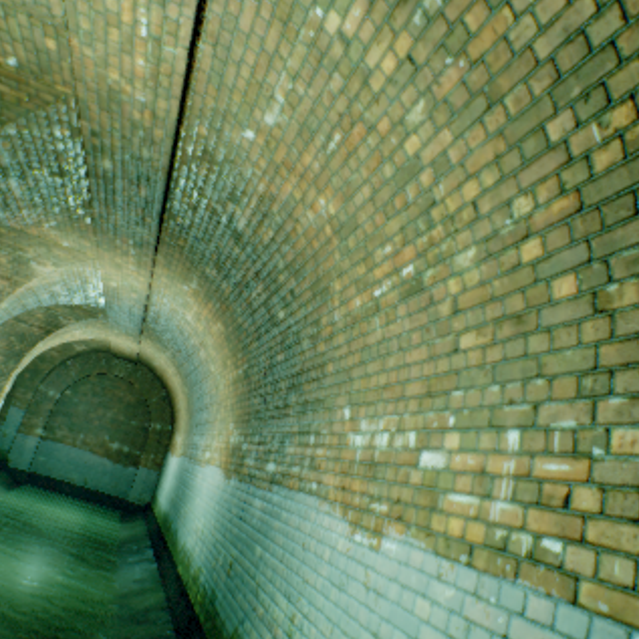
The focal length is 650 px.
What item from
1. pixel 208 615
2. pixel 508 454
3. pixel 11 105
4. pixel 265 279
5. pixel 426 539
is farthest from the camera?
pixel 208 615

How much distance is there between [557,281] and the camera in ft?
8.05

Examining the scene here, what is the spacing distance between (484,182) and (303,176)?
1908 millimetres

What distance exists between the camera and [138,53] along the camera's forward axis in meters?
4.16

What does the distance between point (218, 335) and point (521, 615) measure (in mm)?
7631

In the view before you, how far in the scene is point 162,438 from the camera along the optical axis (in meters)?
20.7

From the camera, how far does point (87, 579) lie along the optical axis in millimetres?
10059

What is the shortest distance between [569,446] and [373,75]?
202cm

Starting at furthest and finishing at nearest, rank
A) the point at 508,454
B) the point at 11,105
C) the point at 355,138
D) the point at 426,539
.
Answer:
the point at 11,105 > the point at 355,138 > the point at 426,539 > the point at 508,454

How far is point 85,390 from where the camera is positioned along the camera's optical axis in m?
20.7

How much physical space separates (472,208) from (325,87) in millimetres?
1259

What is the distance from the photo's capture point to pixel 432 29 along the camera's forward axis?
277 cm

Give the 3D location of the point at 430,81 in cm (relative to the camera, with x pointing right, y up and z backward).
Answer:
(49, 108, -294)

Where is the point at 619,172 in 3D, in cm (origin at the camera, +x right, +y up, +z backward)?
(96, 48, -214)

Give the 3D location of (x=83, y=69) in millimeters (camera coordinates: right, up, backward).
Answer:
(-1710, 1804, -4527)

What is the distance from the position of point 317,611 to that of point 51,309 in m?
12.6

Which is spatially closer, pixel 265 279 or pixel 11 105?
pixel 11 105

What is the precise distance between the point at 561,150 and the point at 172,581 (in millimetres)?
8888

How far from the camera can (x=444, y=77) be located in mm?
2844

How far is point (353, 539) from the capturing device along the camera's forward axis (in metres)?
3.82

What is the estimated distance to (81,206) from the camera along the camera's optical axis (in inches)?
300

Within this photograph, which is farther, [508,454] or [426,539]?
[426,539]

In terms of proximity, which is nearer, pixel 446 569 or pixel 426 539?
pixel 446 569
